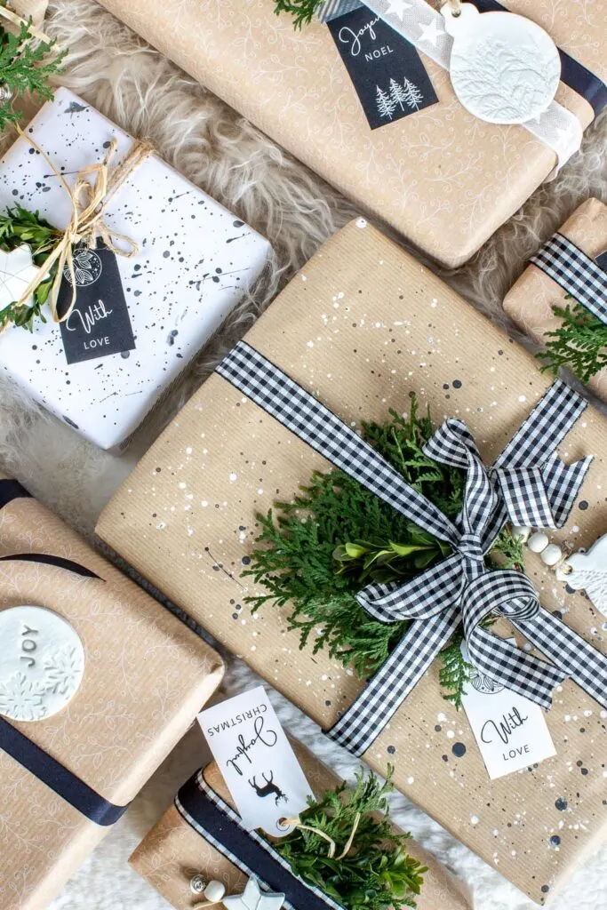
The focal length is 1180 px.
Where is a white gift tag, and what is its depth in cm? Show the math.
Position in the image: (257, 761)
Endpoints: (229, 698), (288, 832)
Span in pixels = sqrt((288 - 229)^2 + (832 - 698)^2) = 146 px
Real span: about 8.2 cm
Depth = focal length * real span / span in pixels = 1180 * 8.2 / 146 = 66.3 cm
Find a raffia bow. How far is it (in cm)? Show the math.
Position in the image: (85, 219)
Endpoints: (52, 319), (116, 141)
Span in pixels = sqrt((116 - 52)^2 + (319 - 141)^2) = 189 px
Real span: about 10.9 cm
Depth = focal length * real span / span in pixels = 1180 * 10.9 / 189 = 68.1 cm
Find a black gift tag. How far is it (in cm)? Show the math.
Position in the image: (381, 67)
Endpoints: (346, 12), (412, 113)
Span in pixels = sqrt((412 - 346)^2 + (113 - 12)^2) = 121 px
Real span: about 6.8 cm
Depth = focal length * real span / span in pixels = 1180 * 6.8 / 121 = 66.3 cm
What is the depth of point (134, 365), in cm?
69.6
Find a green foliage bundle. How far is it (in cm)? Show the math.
Position in the image: (363, 552)
Endpoints: (302, 647), (433, 426)
Span in pixels = sqrt((433 - 302)^2 + (647 - 426)^2) = 257 px
Real span: about 14.1 cm
Depth = focal length * real span / span in pixels = 1180 * 14.1 / 257 = 64.7 cm
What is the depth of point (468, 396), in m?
0.671
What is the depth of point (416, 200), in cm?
66.9
